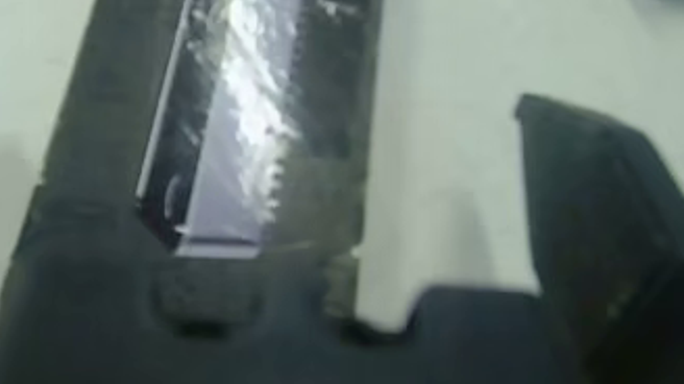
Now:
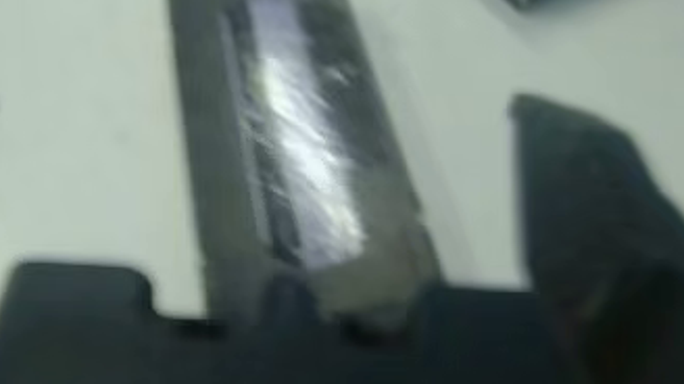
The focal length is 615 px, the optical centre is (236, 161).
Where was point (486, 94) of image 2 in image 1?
[593, 75]
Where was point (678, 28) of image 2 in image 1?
out of view
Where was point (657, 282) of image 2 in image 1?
on the gripper
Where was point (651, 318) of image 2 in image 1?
on the gripper
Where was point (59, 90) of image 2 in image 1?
out of view
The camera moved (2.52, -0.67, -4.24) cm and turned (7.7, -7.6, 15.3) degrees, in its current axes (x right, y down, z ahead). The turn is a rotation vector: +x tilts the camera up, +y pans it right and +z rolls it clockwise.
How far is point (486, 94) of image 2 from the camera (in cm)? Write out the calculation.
Match in image 1: (593, 75)
Lens distortion: small
With the camera's turn undone = (593, 75) rotated by (-7.7, 7.6, -15.3) degrees = (674, 45)
Disparity in x = 674 - 486 = 188 px
Pixels from centre = 674 - 236 = 438 px
Depth = (focal length × move right - pixels from centre × move ahead) / disparity = (615 × 2.52 - 438 × (-4.24)) / 188 = (1549.8 - (-1857.12)) / 188 = 3406.92 / 188 = 18.1 cm
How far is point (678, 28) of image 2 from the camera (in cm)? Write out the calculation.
Match in image 1: out of view, so can't triangulate
Depth by eye ≈ 18.4 cm
